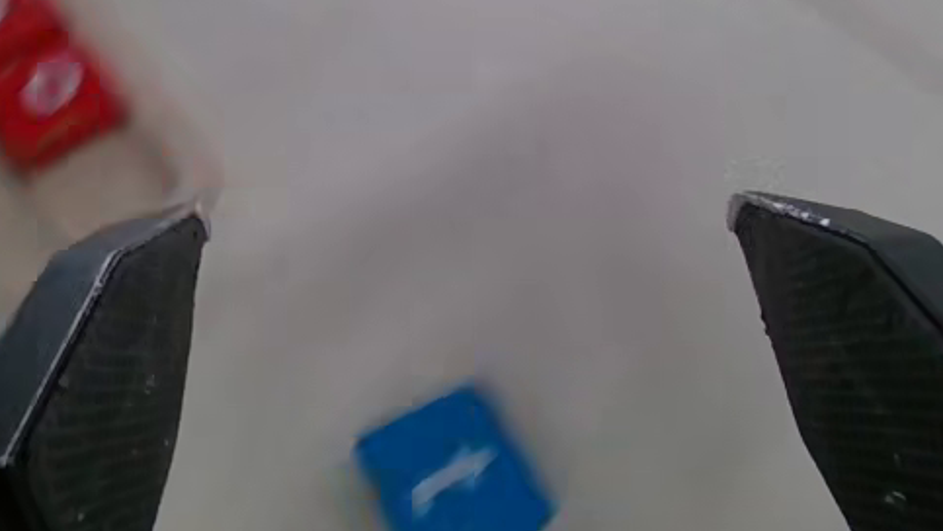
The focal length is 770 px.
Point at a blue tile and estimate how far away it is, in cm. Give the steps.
Location: (461, 494)
Edge pixels: (384, 517), (521, 449)
Size in pixels = √((521 - 384)² + (517 - 449)²) = 153 px
True size ≈ 2.9 cm
Distance = focal length × true size / size in pixels = 770 × 2.9 / 153 = 14.6 cm
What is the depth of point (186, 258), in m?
0.091
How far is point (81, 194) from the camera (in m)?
0.200
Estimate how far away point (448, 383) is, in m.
0.165
